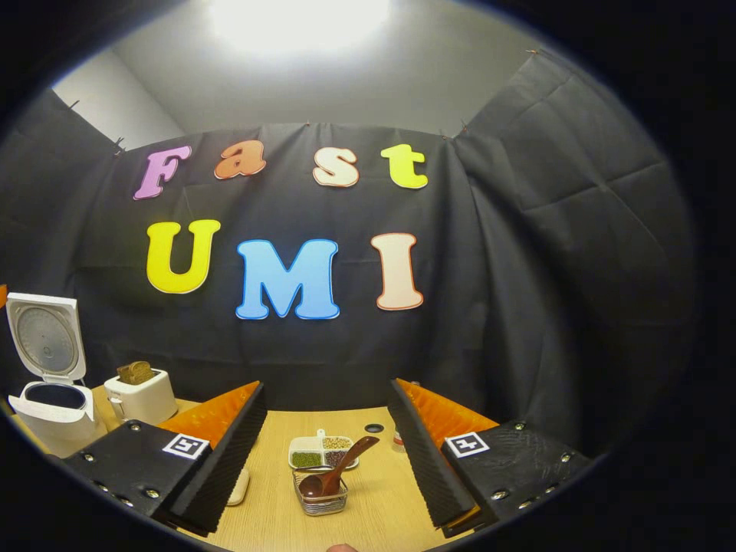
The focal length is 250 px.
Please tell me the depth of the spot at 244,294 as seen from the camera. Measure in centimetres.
75.7

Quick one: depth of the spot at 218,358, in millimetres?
689

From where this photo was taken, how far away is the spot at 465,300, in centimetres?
85.5

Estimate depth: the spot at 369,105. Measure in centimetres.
189.1

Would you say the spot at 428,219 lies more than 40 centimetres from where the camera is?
yep

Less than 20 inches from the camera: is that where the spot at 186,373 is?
nope

